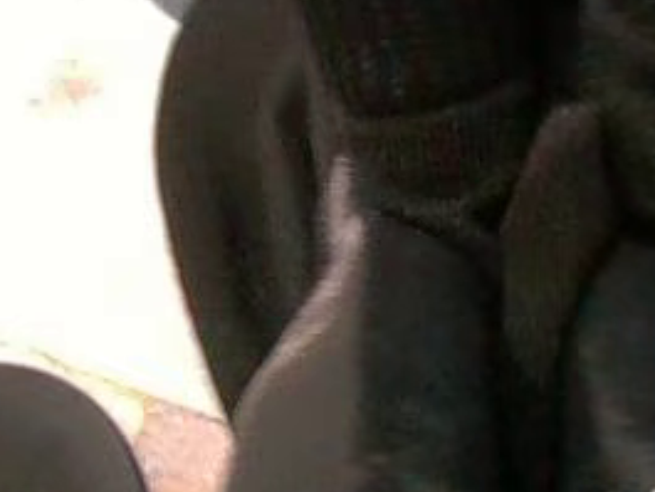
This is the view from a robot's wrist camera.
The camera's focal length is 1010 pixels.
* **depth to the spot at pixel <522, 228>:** 6.8 cm
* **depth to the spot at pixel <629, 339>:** 6.3 cm
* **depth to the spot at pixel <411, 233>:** 7.3 cm
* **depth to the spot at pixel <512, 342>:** 6.7 cm
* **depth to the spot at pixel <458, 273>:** 7.0 cm
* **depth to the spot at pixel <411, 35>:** 7.1 cm
